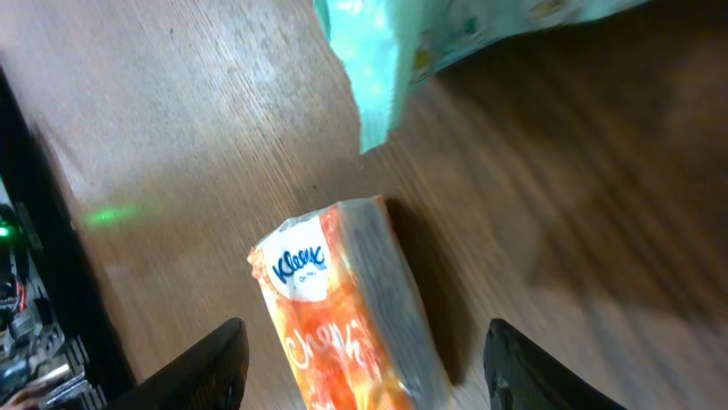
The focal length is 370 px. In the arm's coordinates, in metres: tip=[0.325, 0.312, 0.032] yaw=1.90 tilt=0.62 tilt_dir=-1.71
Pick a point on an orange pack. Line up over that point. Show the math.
Orange pack: pixel (345, 309)
Where the gripper would land: (402, 305)
Offset right in the image ≈ -0.015 m
Offset up in the image ≈ -0.001 m
Image right, in the arm's axes = (cos(yaw), sin(yaw)) = (cos(1.90), sin(1.90)) = (-0.323, 0.946)
Image up, in the arm's axes = (-sin(yaw), cos(yaw)) = (-0.946, -0.323)
Move = offset right × image right + offset up × image up = -0.015 × (-0.323, 0.946) + (-0.001) × (-0.946, -0.323) = (0.006, -0.014) m
New position = tip + move = (0.325, 0.312) + (0.006, -0.014) = (0.331, 0.298) m
Length of the move = √(0.006² + (-0.014)²) = 0.015 m
Lined up before moving (within 0.02 m)? 0.015 < 0.02, so yes
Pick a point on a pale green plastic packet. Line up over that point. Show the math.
Pale green plastic packet: pixel (398, 39)
Where the gripper would land: (402, 305)
Offset right in the image ≈ 0.008 m
Offset up in the image ≈ 0.072 m
Image right, in the arm's axes = (cos(yaw), sin(yaw)) = (cos(1.90), sin(1.90)) = (-0.323, 0.946)
Image up, in the arm's axes = (-sin(yaw), cos(yaw)) = (-0.946, -0.323)
Move = offset right × image right + offset up × image up = 0.008 × (-0.323, 0.946) + 0.072 × (-0.946, -0.323) = (-0.071, -0.016) m
New position = tip + move = (0.325, 0.312) + (-0.071, -0.016) = (0.254, 0.296) m
Length of the move = √((-0.071)² + (-0.016)²) = 0.073 m
Lined up before moving (within 0.02 m)? 0.073 ≥ 0.02, so no
